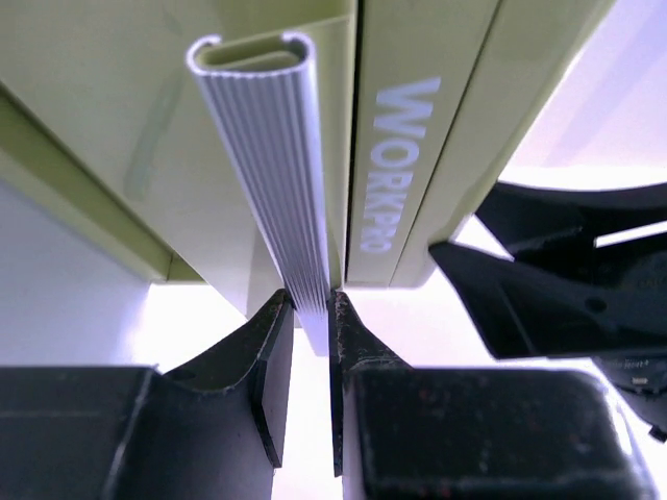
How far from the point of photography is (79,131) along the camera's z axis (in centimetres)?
14.3

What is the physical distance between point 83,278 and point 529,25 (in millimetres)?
233

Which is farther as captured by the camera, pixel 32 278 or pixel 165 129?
pixel 32 278

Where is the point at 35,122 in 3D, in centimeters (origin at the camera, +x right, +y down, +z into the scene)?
(-11.3, -5.1, 15.8)

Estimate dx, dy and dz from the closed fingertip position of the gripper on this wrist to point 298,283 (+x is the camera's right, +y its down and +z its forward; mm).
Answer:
(-3, -7, -17)

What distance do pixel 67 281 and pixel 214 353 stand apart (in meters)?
0.165

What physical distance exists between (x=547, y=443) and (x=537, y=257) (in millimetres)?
266

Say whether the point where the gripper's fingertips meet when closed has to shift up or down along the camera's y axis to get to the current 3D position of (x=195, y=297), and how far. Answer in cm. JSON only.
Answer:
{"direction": "down", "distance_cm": 2.6}

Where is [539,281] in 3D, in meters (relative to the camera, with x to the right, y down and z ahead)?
(0.104, 0.014, 0.199)

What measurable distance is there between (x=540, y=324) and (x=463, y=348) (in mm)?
462

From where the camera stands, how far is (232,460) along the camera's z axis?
6.3cm

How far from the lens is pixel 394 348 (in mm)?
645

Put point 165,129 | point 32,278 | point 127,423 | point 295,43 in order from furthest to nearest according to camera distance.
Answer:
point 32,278 > point 165,129 > point 295,43 > point 127,423

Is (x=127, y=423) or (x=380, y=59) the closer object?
(x=127, y=423)

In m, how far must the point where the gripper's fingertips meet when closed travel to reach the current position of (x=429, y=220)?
0.078

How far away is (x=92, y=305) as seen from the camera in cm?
23.2

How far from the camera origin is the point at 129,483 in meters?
0.034

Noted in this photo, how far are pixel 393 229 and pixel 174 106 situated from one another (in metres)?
0.118

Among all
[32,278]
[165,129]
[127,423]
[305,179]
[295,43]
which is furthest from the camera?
[32,278]

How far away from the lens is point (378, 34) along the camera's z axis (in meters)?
0.100

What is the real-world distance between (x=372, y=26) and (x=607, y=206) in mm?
196

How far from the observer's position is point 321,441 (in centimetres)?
59.5

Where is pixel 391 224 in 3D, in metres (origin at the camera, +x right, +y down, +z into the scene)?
(0.032, -0.014, 0.201)

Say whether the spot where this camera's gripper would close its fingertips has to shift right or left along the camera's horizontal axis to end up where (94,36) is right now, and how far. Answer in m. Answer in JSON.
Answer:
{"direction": "left", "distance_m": 0.053}

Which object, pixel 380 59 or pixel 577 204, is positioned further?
pixel 577 204

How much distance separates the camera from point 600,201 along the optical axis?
0.230 m

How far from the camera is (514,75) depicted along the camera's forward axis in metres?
0.110
